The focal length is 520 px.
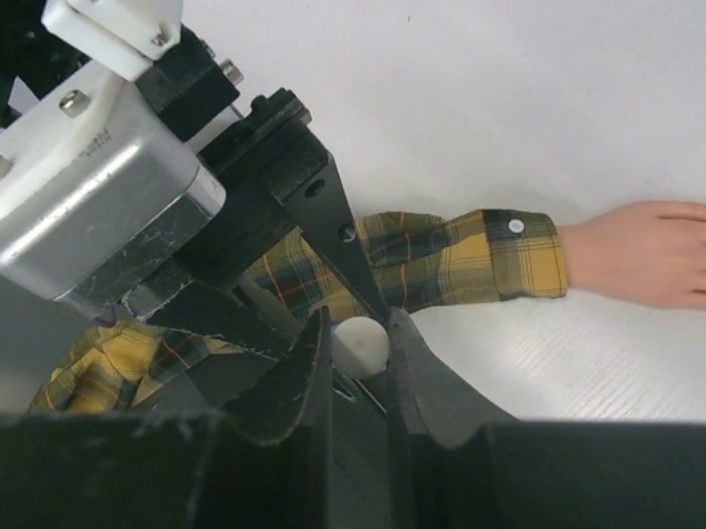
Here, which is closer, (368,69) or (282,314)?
(282,314)

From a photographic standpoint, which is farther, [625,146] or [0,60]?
[625,146]

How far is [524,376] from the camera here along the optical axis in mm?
435

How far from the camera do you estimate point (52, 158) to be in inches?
3.70

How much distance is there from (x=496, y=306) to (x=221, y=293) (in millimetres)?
333

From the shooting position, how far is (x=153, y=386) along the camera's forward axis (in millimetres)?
542

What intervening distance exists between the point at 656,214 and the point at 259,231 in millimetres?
347

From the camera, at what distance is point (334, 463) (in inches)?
18.67

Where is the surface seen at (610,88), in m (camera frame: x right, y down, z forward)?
(0.234, -0.160, 0.458)

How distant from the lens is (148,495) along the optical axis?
32 mm

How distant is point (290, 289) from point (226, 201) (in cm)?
33.0

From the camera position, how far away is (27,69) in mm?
167

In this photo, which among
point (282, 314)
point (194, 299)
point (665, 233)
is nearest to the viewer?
point (194, 299)

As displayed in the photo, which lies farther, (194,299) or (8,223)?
(194,299)

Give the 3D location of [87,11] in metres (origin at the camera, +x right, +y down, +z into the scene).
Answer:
(-0.045, -0.043, 0.088)

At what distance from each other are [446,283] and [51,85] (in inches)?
12.53

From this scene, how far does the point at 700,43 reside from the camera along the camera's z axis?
0.44m

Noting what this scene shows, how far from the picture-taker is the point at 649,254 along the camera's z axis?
0.39 metres

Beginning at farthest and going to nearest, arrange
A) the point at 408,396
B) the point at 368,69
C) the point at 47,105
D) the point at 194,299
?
1. the point at 368,69
2. the point at 194,299
3. the point at 47,105
4. the point at 408,396

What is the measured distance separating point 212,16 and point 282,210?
1.874ft

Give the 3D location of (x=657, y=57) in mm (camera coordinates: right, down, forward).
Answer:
(272, -184, 449)

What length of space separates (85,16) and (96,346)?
49.8 cm

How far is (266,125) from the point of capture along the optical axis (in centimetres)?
16.1
